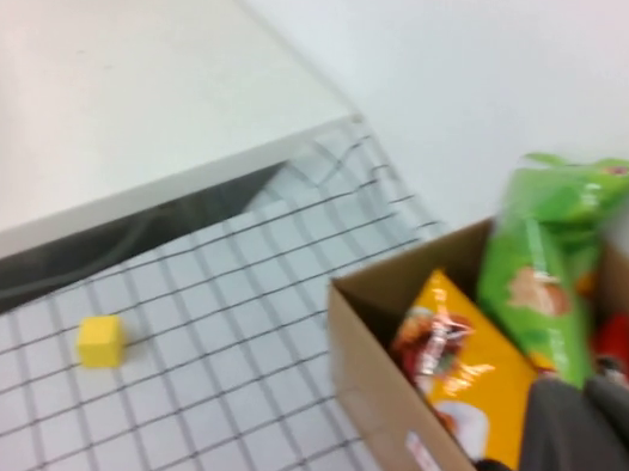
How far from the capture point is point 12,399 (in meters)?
0.661

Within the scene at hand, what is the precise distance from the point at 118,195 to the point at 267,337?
0.788ft

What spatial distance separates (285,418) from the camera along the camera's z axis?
0.640 m

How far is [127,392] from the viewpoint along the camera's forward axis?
0.663 metres

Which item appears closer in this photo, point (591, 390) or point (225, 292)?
point (591, 390)

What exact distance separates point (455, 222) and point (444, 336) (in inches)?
11.24

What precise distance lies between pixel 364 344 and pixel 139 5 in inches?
32.11

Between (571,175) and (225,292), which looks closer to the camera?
(571,175)

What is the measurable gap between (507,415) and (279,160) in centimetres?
50.2

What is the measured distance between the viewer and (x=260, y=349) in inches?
27.40

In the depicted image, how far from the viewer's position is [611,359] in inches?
21.04

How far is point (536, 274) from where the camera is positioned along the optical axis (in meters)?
0.502

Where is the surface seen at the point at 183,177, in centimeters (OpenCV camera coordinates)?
(-15.0, -6.6, 82.4)

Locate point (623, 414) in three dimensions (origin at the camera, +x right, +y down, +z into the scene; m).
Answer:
(0.042, 0.024, 0.102)

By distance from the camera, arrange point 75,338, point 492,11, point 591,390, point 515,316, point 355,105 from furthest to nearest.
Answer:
point 355,105, point 75,338, point 492,11, point 515,316, point 591,390

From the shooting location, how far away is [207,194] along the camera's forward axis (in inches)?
33.73

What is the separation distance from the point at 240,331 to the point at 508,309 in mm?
292

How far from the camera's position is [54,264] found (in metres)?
0.805

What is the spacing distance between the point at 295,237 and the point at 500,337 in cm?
36.5

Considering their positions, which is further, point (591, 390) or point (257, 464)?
point (257, 464)

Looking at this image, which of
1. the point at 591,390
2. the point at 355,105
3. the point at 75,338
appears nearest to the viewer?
the point at 591,390

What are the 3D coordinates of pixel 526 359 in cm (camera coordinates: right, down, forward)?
(13.9, 8.1, 48.5)

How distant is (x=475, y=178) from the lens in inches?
27.56
